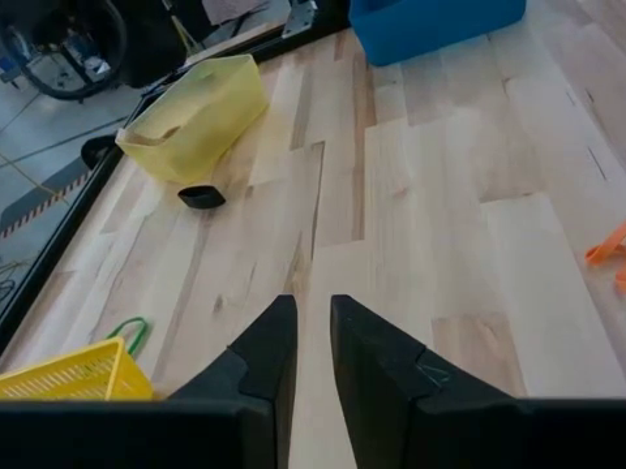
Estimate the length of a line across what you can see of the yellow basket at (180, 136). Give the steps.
True span ≈ 19.1 cm
Edges: (144, 168), (257, 71)
Span in the image = √((257 - 144)² + (168 - 71)²) = 149 px
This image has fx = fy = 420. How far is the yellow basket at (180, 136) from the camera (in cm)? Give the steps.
Distance from the camera = focal length · true span / span in the image = 420 · 19.1 / 149 = 53.8 cm
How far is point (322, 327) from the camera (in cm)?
30.1
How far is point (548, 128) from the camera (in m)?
0.33
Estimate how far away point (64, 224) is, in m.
0.58
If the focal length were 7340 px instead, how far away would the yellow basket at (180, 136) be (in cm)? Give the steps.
Distance from the camera = focal length · true span / span in the image = 7340 · 19.1 / 149 = 940.9 cm
